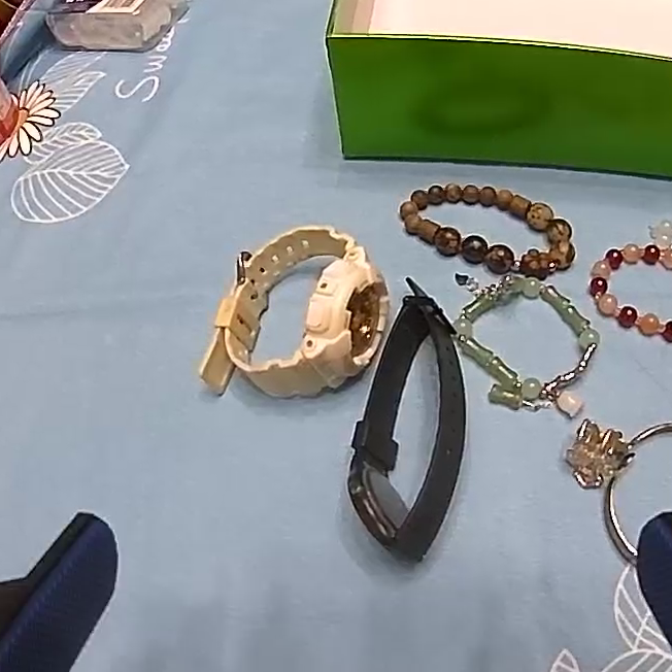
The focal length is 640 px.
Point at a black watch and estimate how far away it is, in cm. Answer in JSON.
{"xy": [405, 527], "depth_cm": 18.7}
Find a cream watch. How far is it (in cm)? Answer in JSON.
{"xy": [348, 312], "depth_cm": 21.9}
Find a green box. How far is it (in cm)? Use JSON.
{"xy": [479, 14], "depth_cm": 36.0}
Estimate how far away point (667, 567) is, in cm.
9.6
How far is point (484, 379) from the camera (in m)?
0.24
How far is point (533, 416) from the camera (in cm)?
23.4
